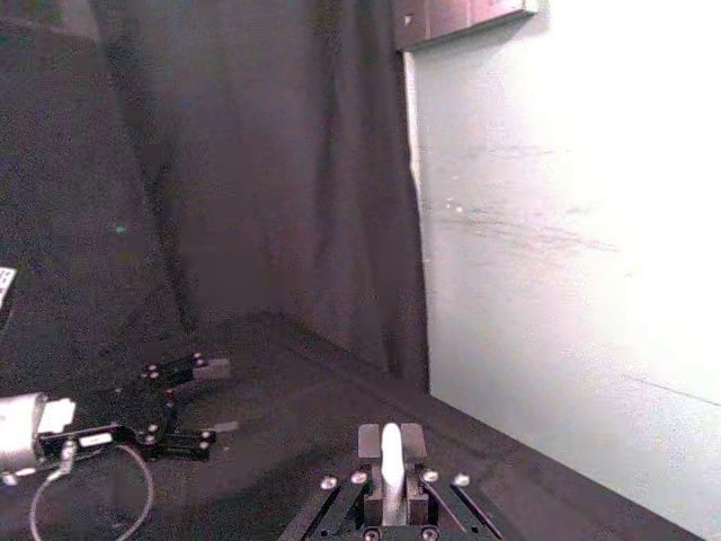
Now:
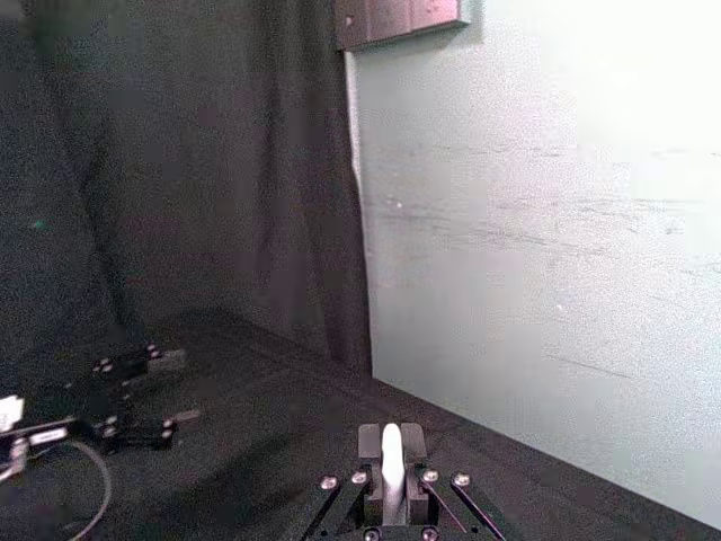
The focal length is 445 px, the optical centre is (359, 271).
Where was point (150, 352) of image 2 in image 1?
[196, 360]
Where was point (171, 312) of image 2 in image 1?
[232, 314]
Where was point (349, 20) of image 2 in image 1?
[408, 19]
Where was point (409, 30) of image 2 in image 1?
[470, 25]
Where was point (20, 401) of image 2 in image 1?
[73, 404]
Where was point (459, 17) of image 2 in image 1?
[523, 7]
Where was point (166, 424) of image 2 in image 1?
[204, 435]
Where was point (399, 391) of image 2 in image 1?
[448, 408]
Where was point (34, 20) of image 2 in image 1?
[110, 41]
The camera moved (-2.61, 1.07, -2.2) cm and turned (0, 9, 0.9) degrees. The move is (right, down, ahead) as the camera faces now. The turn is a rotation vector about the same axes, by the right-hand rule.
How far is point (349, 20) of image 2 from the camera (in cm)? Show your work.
Same point in image 1: (408, 19)
Lens distortion: small
With the camera's turn undone = (408, 19) rotated by (0, -9, -0.9) degrees = (334, 20)
Disparity in x = 334 - 349 = -15 px
Pixels from centre = 334 - 359 = -25 px
Depth = (focal length * move right - pixels from centre * move ahead) / disparity = (445 * (-2.61) - (-25) * (-2.2)) / (-15) = (-1161.45 - 55) / (-15) = -1216.45 / (-15) = 81.1 cm
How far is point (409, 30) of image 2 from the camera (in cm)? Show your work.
Same point in image 1: (470, 25)
Lens distortion: small
With the camera's turn undone = (470, 25) rotated by (0, -9, -0.9) degrees = (394, 30)
Disparity in x = 394 - 409 = -15 px
Pixels from centre = 394 - 359 = 35 px
Depth = (focal length * move right - pixels from centre * move ahead) / disparity = (445 * (-2.61) - 35 * (-2.2)) / (-15) = (-1161.45 - (-77)) / (-15) = -1084.45 / (-15) = 72.3 cm
